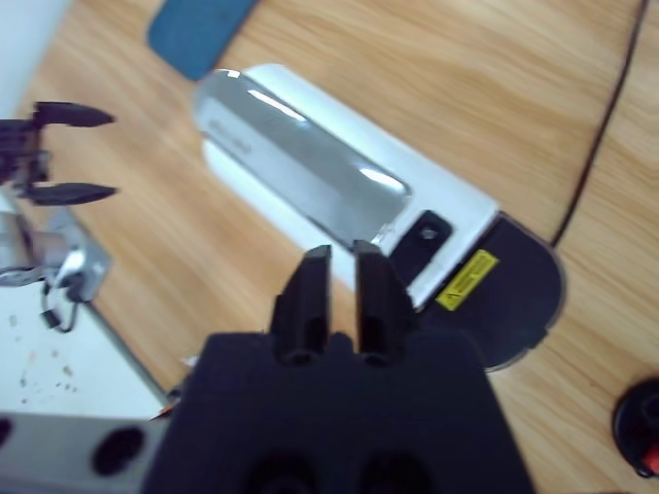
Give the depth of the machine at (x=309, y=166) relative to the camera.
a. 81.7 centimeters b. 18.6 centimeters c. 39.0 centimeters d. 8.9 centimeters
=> b
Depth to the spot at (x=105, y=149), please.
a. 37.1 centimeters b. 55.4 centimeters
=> b
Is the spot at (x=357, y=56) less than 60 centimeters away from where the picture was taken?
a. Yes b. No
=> a
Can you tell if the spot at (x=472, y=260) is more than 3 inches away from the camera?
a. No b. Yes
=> b
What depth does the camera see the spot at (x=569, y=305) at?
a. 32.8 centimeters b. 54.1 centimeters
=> a
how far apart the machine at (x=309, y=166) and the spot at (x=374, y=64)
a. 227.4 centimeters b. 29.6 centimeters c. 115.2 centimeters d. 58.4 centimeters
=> b
